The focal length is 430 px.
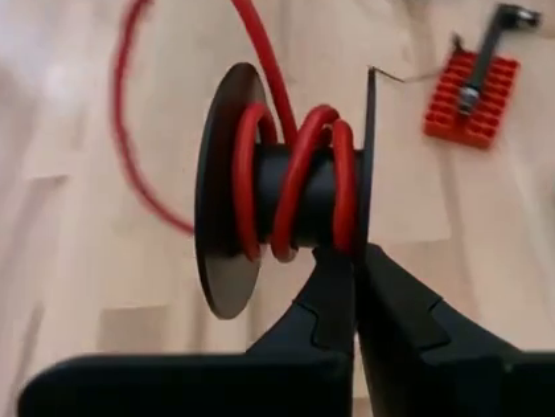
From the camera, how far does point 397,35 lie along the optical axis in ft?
1.03

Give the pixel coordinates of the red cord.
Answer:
(292,185)

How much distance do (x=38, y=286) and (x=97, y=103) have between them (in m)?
0.15

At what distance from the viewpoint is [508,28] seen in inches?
11.59

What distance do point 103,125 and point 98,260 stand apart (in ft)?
0.37

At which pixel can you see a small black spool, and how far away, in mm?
[311,212], 107 mm

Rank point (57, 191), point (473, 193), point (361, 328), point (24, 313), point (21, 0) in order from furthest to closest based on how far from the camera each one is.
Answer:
point (21, 0) → point (57, 191) → point (24, 313) → point (473, 193) → point (361, 328)

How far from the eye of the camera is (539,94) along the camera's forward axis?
269mm

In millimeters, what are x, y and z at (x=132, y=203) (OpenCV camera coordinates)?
(-101, -4, 309)

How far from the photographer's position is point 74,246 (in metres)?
0.30

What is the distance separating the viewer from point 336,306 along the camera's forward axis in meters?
0.07

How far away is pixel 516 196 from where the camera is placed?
0.25 m

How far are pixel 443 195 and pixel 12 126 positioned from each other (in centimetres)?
34.5

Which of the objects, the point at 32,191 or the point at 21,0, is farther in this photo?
the point at 21,0

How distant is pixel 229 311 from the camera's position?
0.11 metres

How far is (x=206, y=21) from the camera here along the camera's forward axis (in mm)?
366

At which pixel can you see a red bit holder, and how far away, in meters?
(472, 93), 0.253 meters

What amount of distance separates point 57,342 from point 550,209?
1.022 ft

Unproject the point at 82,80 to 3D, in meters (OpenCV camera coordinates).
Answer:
(-0.164, -0.109, 0.371)

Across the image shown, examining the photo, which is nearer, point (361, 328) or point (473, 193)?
point (361, 328)
